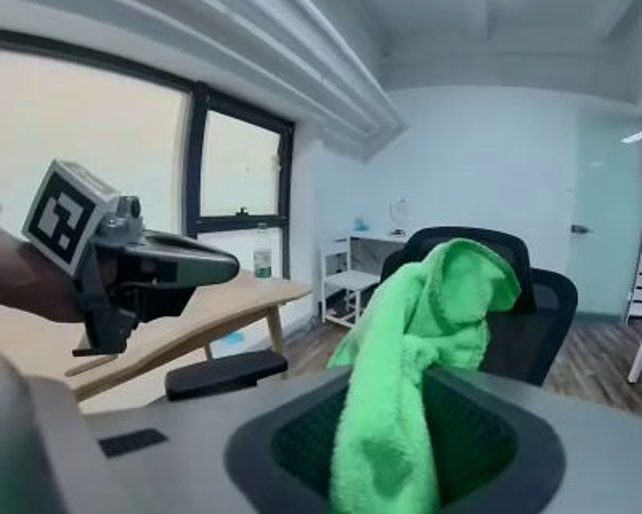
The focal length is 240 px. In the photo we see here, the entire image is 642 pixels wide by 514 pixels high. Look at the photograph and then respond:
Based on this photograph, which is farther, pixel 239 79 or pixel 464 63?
pixel 464 63

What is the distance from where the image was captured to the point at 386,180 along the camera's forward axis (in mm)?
2631

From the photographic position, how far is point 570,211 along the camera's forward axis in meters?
1.505

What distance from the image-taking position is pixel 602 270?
1.355 m

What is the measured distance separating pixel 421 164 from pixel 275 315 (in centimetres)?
228.0

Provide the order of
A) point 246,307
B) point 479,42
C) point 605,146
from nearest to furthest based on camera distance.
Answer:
point 246,307, point 605,146, point 479,42

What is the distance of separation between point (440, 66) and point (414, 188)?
1542 mm

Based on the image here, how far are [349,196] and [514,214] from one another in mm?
1809

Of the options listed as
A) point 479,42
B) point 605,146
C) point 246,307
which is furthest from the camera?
point 479,42

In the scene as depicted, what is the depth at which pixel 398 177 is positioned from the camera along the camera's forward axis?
2.536 meters

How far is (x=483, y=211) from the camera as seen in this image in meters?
2.038

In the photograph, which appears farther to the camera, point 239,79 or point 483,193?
point 483,193

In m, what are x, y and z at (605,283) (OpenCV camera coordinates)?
(2.852, 0.332, 1.340)

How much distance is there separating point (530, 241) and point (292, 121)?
8.618 feet

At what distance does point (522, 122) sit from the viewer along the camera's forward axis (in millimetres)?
1665

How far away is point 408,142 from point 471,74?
109.7cm

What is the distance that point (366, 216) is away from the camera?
281.6 centimetres

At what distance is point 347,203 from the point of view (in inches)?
103.38

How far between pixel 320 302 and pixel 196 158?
1594 mm

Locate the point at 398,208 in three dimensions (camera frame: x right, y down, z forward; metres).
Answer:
(0.858, -0.559, 2.573)

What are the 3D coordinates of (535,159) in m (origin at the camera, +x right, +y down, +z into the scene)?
(2.072, -1.002, 1.649)

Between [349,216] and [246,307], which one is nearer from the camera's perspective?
[246,307]

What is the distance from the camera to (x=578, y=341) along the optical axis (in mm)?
1262
